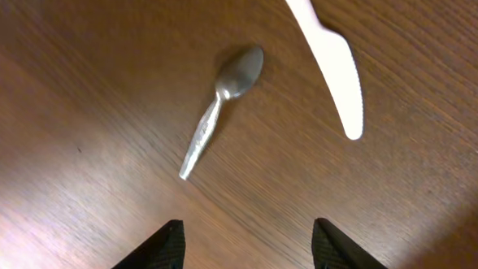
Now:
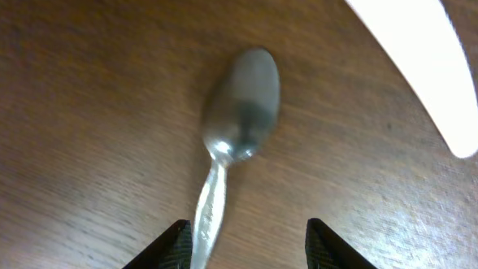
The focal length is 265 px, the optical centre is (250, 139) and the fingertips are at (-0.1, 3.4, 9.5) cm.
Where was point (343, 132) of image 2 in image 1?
[290, 105]
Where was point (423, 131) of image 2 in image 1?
[333, 117]
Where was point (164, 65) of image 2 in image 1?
[209, 41]
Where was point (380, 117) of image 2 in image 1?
[312, 103]
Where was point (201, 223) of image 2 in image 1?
[197, 135]
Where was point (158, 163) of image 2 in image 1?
[187, 94]
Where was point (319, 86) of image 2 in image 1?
[284, 75]
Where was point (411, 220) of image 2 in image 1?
[317, 174]
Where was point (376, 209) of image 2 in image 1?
[299, 159]
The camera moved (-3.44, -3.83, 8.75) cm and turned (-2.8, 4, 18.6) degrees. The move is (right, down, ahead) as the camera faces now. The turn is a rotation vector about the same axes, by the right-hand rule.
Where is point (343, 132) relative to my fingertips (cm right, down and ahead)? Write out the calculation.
In image 1: (290, 105)
Lens distortion: small
Corrected for the turn = (290, 105) rotated by (2.8, -4, -18.6) degrees = (257, 84)
Parallax in x = 257 - 343 = -86 px
Pixels from centre = 257 - 250 = 7 px
Depth = (focal length · move right - pixels from centre · move ahead) / parallax = (265 · (-3.44) - 7 · 8.75) / (-86) = (-911.6 - 61.25) / (-86) = -972.85 / (-86) = 11.3 cm
Right of the camera = (x - centre x) · depth / focal length = (343 - 250) · 11.3 / 265 = 4.0 cm
Down from the camera = (y - centre y) · depth / focal length = (132 - 139) · 11.3 / 265 = -0.3 cm
Offset = (right, down, depth) - fingertips = (4.0, -0.3, 11.3) - (-0.1, 3.4, 9.5) = (4.1, -3.7, 1.8) cm
If I closed now, would that point be between the fingertips? no
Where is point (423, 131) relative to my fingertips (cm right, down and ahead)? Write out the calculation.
In image 1: (333, 117)
Lens distortion: small
Corrected for the turn = (333, 117) rotated by (2.8, -4, -18.6) degrees = (301, 82)
Parallax in x = 301 - 423 = -122 px
Pixels from centre = 301 - 250 = 51 px
Depth = (focal length · move right - pixels from centre · move ahead) / parallax = (265 · (-3.44) - 51 · 8.75) / (-122) = (-911.6 - 446.25) / (-122) = -1357.85 / (-122) = 11.1 cm
Right of the camera ≈ 7.4 cm
Down from the camera ≈ -0.3 cm
Offset = (right, down, depth) - fingertips = (7.4, -0.3, 11.1) - (-0.1, 3.4, 9.5) = (7.5, -3.7, 1.6) cm
If I closed now, would that point be between the fingertips? no
